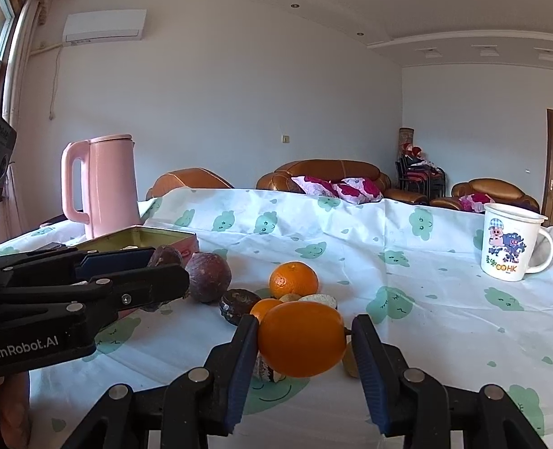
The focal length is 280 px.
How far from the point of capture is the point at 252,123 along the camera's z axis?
2.864 metres

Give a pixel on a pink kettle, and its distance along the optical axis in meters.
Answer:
(104, 186), 0.493 meters

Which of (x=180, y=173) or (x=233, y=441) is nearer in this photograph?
(x=233, y=441)

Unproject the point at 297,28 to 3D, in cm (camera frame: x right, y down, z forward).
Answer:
(19.0, -251.5, 288.9)

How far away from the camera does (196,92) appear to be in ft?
8.045

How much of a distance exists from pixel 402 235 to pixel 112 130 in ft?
8.264

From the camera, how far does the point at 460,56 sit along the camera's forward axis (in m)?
2.983

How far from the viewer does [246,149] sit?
2.880 metres

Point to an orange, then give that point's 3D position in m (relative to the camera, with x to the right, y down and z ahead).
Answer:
(302, 339), at (0.009, 0.044, 0.101)

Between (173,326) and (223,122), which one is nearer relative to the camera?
(173,326)

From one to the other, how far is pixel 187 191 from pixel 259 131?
8.155ft

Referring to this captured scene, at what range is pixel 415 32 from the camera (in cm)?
286.1

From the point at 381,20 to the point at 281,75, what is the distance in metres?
1.614

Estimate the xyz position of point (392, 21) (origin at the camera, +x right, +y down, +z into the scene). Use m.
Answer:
(1.418, -2.752, 2.700)

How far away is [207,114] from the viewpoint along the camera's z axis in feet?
8.423

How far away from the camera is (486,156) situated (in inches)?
125.69

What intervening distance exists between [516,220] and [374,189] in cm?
309.7

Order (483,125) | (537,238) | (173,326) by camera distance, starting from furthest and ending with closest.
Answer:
(483,125), (537,238), (173,326)

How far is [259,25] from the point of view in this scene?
8.607 feet
